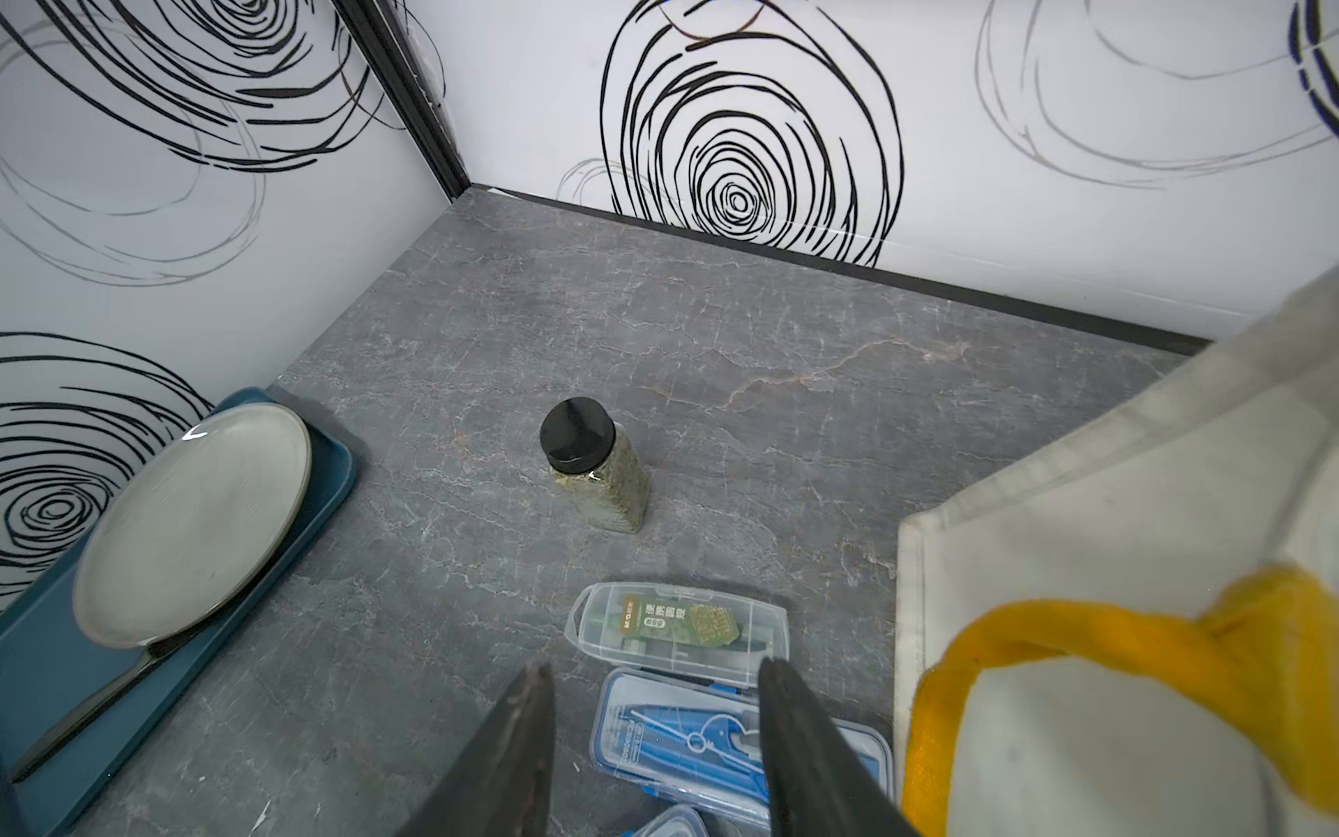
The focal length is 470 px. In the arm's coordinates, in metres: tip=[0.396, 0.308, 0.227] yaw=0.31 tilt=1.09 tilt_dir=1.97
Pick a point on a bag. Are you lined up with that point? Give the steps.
Bag: at (1088, 508)
Going straight down, the gripper lands at: (723, 742)
Error right in the image ≈ 0.137 m
Error up in the image ≈ 0.056 m
Image right, in the arm's axes = (cos(yaw), sin(yaw)) = (cos(0.31), sin(0.31)) = (0.952, 0.305)
Image up, in the arm's axes = (-sin(yaw), cos(yaw)) = (-0.305, 0.952)
Move = error right × image right + error up × image up = 0.137 × (0.952, 0.305) + 0.056 × (-0.305, 0.952) = (0.113, 0.095) m
Target = tip + move = (0.396, 0.308) + (0.113, 0.095) = (0.509, 0.403) m
Distance to move = √(0.113² + 0.095²) = 0.148 m
Lined up (within 0.02 m)? 0.148 ≥ 0.02, so no
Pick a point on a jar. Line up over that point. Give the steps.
Jar: at (600, 471)
Going straight down, the gripper lands at: (723, 742)
Error right in the image ≈ -0.057 m
Error up in the image ≈ 0.120 m
Image right, in the arm's axes = (cos(yaw), sin(yaw)) = (cos(0.31), sin(0.31)) = (0.952, 0.305)
Image up, in the arm's axes = (-sin(yaw), cos(yaw)) = (-0.305, 0.952)
Move = error right × image right + error up × image up = -0.057 × (0.952, 0.305) + 0.120 × (-0.305, 0.952) = (-0.091, 0.097) m
Target = tip + move = (0.396, 0.308) + (-0.091, 0.097) = (0.305, 0.405) m
Distance to move = √((-0.091)² + 0.097²) = 0.133 m
Lined up already (within 0.02 m)? 0.133 ≥ 0.02, so no
